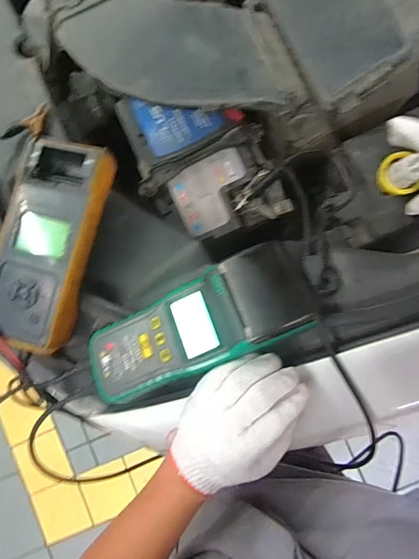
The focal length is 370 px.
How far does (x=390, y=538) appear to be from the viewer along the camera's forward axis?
0.265 meters

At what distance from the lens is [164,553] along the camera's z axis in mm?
353

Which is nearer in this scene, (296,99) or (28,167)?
(28,167)

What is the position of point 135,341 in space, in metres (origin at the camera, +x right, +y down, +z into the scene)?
(-0.077, 0.065, 0.380)

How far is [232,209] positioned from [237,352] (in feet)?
0.880

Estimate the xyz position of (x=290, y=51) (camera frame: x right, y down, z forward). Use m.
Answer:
(0.110, -0.308, 0.505)

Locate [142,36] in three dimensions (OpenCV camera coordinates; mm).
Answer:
(-86, -311, 476)

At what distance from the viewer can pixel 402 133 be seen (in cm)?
44.6

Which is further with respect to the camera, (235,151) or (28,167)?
(235,151)

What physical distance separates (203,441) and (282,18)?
1.747 ft

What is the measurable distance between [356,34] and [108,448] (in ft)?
5.161

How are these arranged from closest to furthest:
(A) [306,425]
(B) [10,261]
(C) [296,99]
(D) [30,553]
(A) [306,425]
(B) [10,261]
(C) [296,99]
(D) [30,553]

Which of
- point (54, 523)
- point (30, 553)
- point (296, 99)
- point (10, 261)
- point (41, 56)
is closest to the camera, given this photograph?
point (10, 261)

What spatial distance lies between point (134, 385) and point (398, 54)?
0.484 meters

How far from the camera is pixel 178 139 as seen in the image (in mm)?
564

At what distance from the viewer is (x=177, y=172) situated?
0.560 meters

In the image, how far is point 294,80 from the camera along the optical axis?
486 mm

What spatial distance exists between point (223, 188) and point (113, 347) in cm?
29.3

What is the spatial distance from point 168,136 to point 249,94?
0.156m

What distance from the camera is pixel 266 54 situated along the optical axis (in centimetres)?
47.9

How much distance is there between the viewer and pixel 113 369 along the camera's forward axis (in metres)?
0.376

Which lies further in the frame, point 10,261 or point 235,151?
point 235,151

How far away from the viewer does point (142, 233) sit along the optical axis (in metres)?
0.483
